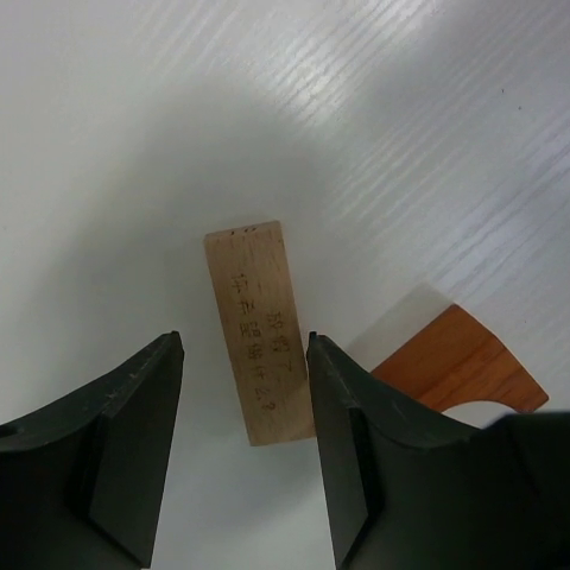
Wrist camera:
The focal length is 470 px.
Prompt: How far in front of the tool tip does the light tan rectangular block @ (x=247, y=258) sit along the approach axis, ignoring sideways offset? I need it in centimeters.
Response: 1.9 centimeters.

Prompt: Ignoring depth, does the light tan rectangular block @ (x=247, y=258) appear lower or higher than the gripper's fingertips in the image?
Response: Higher.

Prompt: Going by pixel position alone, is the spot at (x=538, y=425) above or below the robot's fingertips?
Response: Below.

